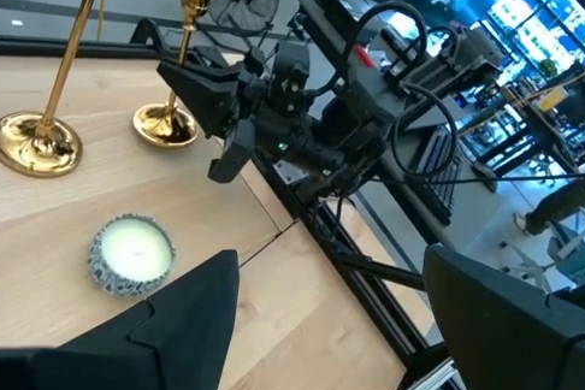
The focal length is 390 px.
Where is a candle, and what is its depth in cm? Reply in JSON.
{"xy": [130, 250], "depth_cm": 29.5}
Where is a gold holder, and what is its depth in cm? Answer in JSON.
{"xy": [163, 123], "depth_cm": 41.6}
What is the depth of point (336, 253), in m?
0.725
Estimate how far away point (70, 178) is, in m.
0.330
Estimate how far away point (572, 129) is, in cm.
330.2
